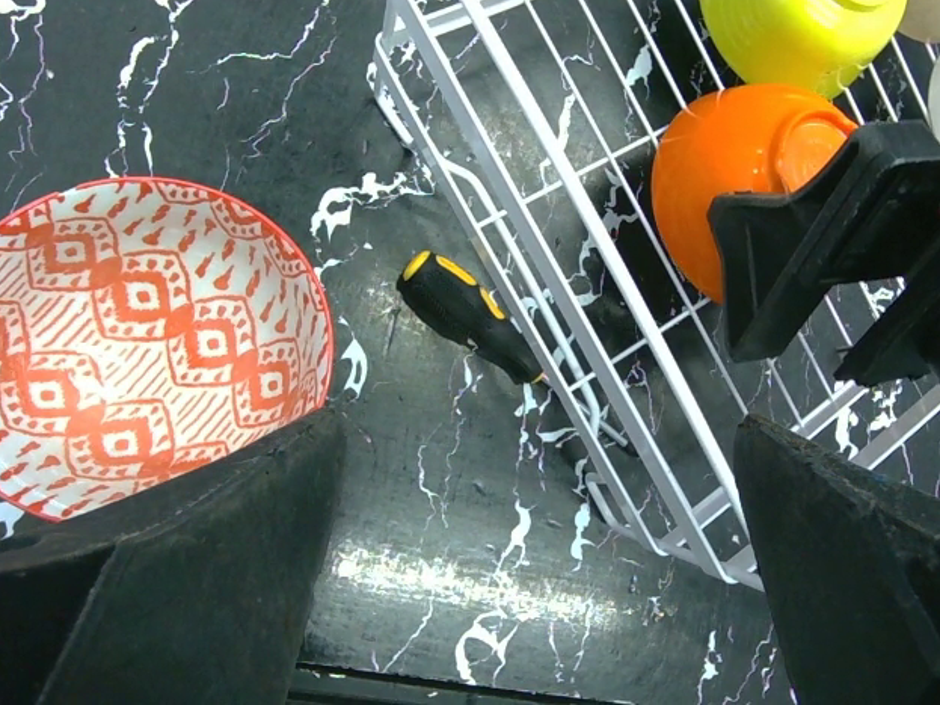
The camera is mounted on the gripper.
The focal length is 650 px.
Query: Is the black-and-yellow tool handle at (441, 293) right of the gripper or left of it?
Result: left
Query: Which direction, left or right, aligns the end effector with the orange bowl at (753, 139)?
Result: right
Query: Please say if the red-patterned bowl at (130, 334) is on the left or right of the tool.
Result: left
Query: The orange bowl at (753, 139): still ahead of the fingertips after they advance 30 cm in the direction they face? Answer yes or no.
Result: no
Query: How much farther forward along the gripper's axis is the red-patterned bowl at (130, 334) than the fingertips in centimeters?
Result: 8.2 cm
